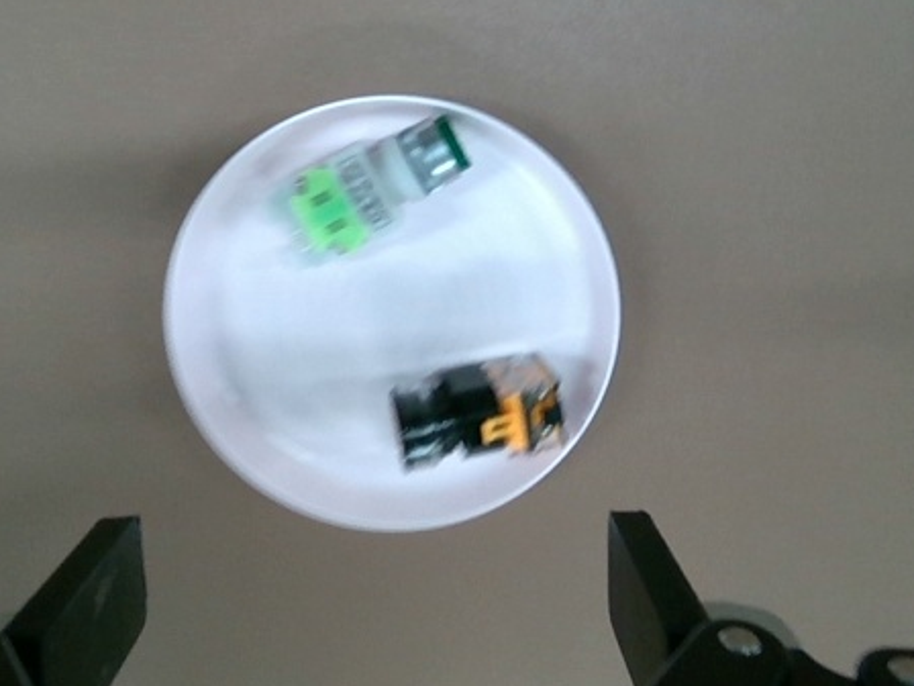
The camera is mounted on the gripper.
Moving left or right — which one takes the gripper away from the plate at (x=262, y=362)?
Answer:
Right.
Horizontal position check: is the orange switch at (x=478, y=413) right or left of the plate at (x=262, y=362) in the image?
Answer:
Right.
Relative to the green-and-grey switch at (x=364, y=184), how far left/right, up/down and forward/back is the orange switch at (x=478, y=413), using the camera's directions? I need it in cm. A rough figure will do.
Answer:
4cm right, then 9cm down, then 1cm forward.
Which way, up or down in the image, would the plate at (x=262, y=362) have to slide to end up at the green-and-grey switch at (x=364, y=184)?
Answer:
Up.
